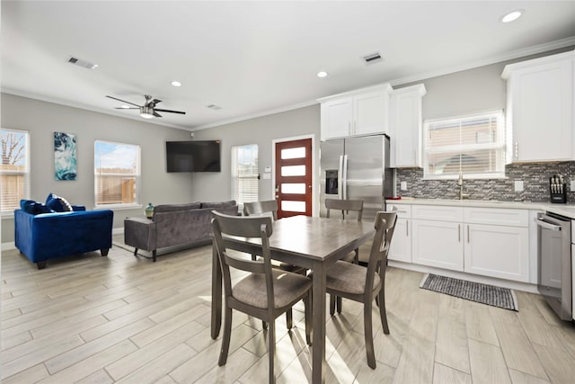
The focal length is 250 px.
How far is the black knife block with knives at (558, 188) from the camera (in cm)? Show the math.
Opposite edges: (558, 173), (558, 203)
Actual span: about 32.9 cm
Span in the image = 203 - 173 = 30 px
Distance from the camera = focal length * actual span / span in the image = 250 * 32.9 / 30 = 274.2 cm
